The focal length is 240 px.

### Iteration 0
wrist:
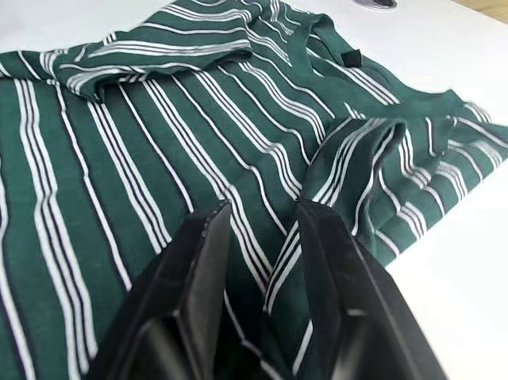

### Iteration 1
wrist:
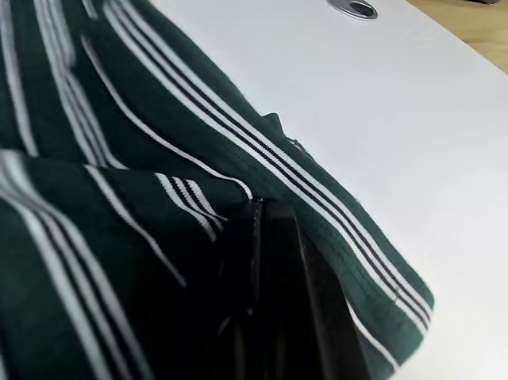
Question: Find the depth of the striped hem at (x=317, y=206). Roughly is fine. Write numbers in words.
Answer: Ten centimetres

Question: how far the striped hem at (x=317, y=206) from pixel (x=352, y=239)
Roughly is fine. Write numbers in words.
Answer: Two centimetres

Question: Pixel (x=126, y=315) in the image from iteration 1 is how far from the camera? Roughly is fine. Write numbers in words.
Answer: Nine centimetres

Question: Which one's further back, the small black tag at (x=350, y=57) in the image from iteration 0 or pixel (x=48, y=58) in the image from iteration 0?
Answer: The small black tag at (x=350, y=57) in the image from iteration 0

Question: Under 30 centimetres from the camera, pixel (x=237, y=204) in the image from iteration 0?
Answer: Yes

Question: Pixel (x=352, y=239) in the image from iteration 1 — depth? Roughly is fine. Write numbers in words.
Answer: Ten centimetres

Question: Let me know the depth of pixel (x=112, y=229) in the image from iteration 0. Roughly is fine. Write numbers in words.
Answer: Twelve centimetres

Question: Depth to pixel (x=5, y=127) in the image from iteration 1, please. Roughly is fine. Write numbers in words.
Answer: Eleven centimetres

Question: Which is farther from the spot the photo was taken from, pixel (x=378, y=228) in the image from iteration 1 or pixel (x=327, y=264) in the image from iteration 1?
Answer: Pixel (x=378, y=228) in the image from iteration 1

